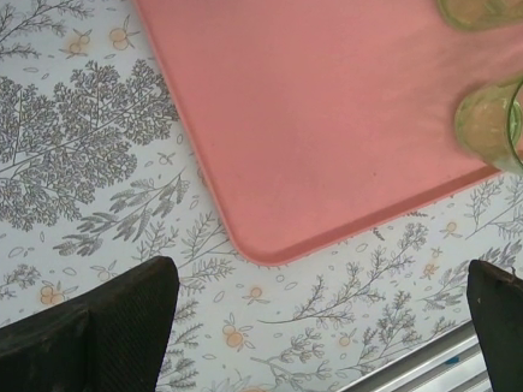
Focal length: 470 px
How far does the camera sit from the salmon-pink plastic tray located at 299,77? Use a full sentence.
Looking through the camera, the salmon-pink plastic tray located at 299,77 is about 36 cm away.
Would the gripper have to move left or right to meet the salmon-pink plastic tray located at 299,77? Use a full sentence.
In this image, the salmon-pink plastic tray located at 299,77 sits on the gripper's left.
